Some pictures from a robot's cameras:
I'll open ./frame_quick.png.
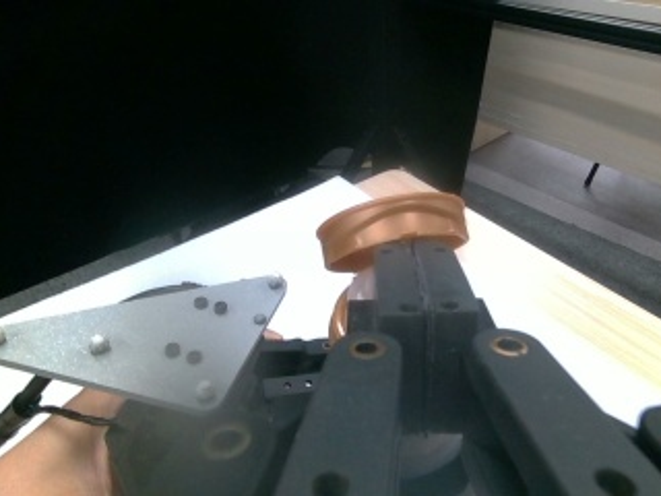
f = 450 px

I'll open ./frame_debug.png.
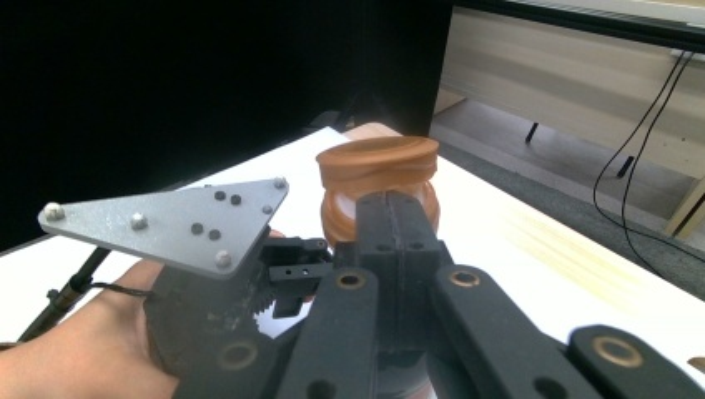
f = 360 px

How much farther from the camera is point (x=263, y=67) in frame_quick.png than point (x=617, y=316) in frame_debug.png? 57.3 centimetres
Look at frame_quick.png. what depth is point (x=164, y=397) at 13.2 centimetres
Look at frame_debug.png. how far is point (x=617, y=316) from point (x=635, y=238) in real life 122.9 centimetres
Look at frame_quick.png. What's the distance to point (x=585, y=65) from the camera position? 122.2 centimetres
